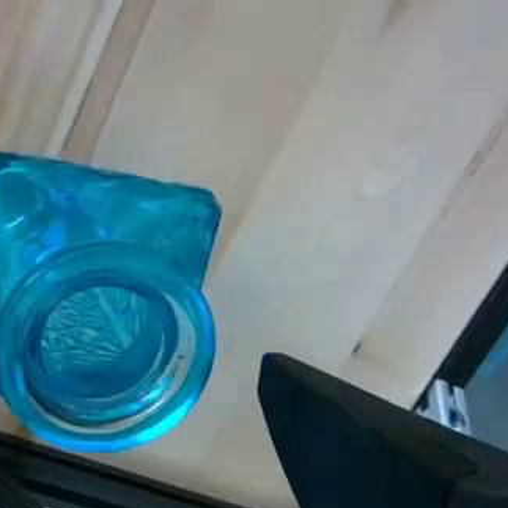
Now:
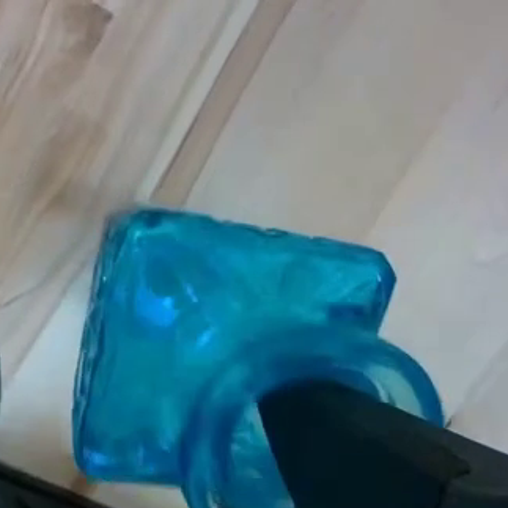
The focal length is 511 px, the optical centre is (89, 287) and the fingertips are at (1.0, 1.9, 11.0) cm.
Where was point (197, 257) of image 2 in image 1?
[38, 192]
